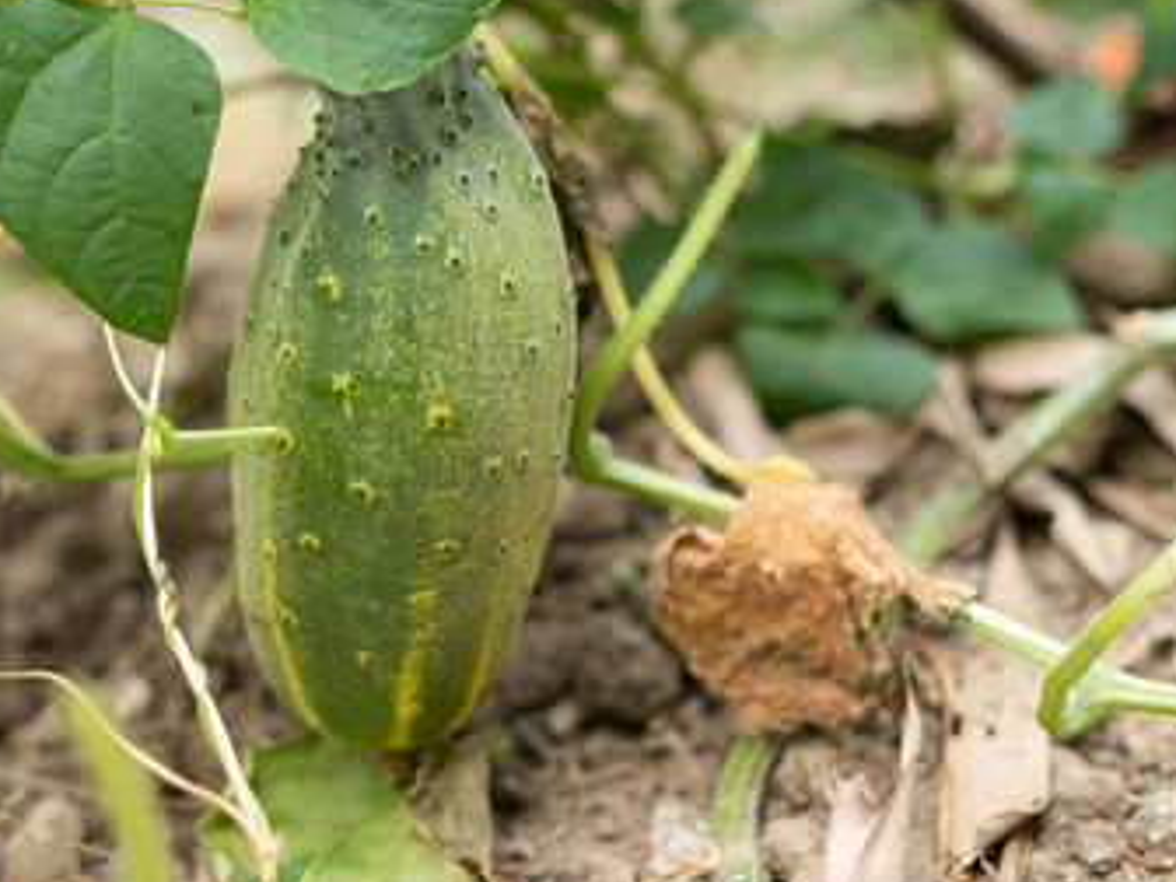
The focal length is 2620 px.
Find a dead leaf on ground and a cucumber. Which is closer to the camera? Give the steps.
Dead leaf on ground: at (992, 726), depth: about 66.9 cm
Cucumber: at (404, 411), depth: about 59.6 cm
Compare the depths: 59.6 < 66.9
Closer to the camera: cucumber
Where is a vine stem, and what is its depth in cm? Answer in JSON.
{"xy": [656, 302], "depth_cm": 64.3}
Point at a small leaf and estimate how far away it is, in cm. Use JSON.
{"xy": [85, 145], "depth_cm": 55.5}
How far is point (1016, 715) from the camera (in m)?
0.669
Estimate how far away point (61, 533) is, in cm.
82.5
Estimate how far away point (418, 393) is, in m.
0.595
